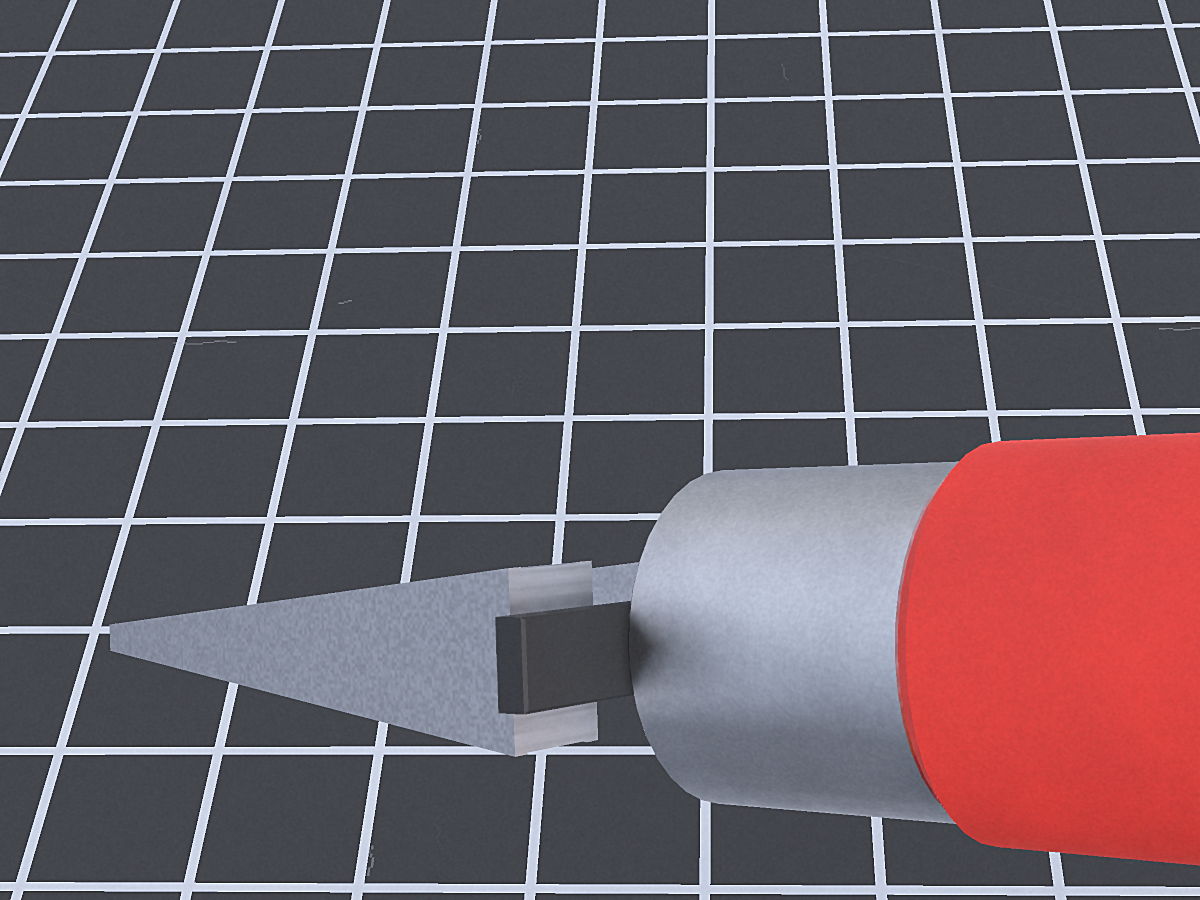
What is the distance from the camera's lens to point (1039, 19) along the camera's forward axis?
95.4 cm

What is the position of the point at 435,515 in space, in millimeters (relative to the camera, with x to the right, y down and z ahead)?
(-59, 24, 738)

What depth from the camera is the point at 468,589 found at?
320mm

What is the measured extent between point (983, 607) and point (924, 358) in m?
0.508

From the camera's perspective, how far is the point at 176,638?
1.249 ft

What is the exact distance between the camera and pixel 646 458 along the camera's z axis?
753mm

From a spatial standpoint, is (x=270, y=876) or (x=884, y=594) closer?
(x=884, y=594)

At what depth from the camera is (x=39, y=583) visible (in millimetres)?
724

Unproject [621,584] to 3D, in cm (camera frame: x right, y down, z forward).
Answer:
(0.4, 2.6, 39.8)

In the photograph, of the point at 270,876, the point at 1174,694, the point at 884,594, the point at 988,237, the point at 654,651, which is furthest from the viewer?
the point at 988,237

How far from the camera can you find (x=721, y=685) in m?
0.316

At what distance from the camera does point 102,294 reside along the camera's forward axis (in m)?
0.842

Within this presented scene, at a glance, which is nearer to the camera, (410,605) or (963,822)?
(963,822)

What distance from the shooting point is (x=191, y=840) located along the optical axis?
2.097 ft

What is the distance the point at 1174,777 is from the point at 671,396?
1.680ft

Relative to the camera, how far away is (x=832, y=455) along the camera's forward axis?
749 millimetres

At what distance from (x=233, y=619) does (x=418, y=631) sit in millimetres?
52

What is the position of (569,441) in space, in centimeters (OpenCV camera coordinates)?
(-1.1, -0.3, 76.2)

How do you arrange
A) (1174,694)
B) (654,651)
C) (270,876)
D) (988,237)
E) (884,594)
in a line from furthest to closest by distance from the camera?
(988,237), (270,876), (654,651), (884,594), (1174,694)

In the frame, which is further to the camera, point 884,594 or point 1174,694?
point 884,594

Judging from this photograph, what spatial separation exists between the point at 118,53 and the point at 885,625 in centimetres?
76.2

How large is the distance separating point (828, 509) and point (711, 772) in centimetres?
4.7

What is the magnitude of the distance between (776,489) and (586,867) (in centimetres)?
32.3
